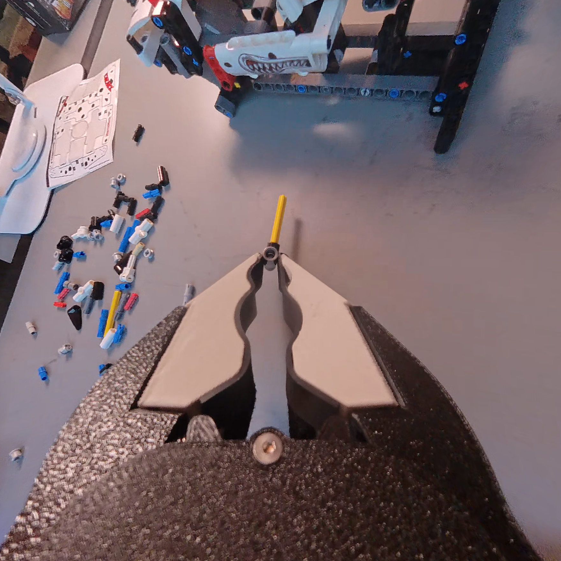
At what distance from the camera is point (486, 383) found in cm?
11.4

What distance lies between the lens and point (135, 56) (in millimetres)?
282

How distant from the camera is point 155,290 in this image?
0.204m

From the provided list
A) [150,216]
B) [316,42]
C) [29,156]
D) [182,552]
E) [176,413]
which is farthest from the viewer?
[29,156]

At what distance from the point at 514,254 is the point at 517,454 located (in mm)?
84

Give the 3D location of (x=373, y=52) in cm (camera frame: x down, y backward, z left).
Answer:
(-13.4, -15.6, -5.4)

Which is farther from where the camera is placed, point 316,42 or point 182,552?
point 316,42

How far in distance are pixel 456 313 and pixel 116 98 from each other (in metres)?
0.373

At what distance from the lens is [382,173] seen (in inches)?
5.96

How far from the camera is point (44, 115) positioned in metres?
0.338

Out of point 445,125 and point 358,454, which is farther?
point 445,125

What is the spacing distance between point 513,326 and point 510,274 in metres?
0.023

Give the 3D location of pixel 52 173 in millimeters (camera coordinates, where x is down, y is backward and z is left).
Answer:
(-122, -292, 262)

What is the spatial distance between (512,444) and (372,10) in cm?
19.7

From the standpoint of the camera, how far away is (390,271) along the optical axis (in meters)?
0.139

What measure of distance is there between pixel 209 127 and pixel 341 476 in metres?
0.244

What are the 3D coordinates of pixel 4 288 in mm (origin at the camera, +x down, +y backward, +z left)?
(10, -303, 332)

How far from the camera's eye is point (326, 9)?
0.397 ft

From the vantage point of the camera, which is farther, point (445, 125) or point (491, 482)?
point (445, 125)

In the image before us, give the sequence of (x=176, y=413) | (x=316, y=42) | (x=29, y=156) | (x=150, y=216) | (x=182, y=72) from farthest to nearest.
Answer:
(x=29, y=156), (x=150, y=216), (x=182, y=72), (x=316, y=42), (x=176, y=413)

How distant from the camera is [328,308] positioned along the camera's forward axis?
3.78 inches

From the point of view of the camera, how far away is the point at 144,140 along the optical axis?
9.74 inches

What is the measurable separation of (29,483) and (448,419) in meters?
0.337
